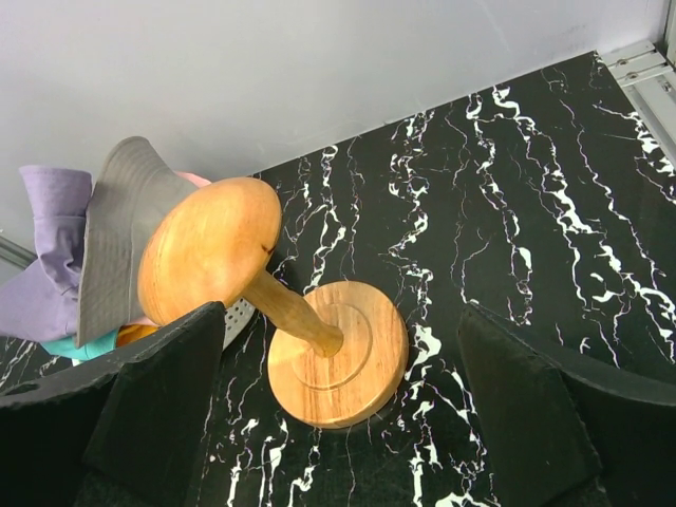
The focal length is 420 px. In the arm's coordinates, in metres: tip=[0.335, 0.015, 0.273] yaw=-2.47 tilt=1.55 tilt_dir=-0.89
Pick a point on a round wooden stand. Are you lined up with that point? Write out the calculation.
Round wooden stand: pixel (339, 349)
Where the gripper would land if lowered vertically: (477, 463)
Gap right in the image ≈ -0.107 m
Gap up in the image ≈ 0.109 m
Image right, in the arm's axes = (cos(yaw), sin(yaw)) = (cos(-2.47), sin(-2.47)) = (-0.783, -0.622)
Image up, in the arm's axes = (-sin(yaw), cos(yaw)) = (0.622, -0.783)
Move = gap right × image right + gap up × image up = -0.107 × (-0.783, -0.622) + 0.109 × (0.622, -0.783) = (0.152, -0.019) m
Goal = tip + move = (0.335, 0.015) + (0.152, -0.019) = (0.487, -0.004) m
Length of the move = √(0.152² + (-0.019)²) = 0.153 m
Lined up (within 0.02 m)? 0.153 ≥ 0.02, so no
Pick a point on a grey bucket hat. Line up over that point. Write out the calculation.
Grey bucket hat: pixel (137, 189)
Where the gripper would land if lowered vertically: (477, 463)
Gap right in the image ≈ -0.307 m
Gap up in the image ≈ 0.297 m
Image right, in the arm's axes = (cos(yaw), sin(yaw)) = (cos(-2.47), sin(-2.47)) = (-0.783, -0.622)
Image up, in the arm's axes = (-sin(yaw), cos(yaw)) = (0.622, -0.783)
Move = gap right × image right + gap up × image up = -0.307 × (-0.783, -0.622) + 0.297 × (0.622, -0.783) = (0.425, -0.042) m
Goal = tip + move = (0.335, 0.015) + (0.425, -0.042) = (0.760, -0.027) m
Length of the move = √(0.425² + (-0.042)²) = 0.427 m
Lined up already (within 0.02 m)? 0.427 ≥ 0.02, so no
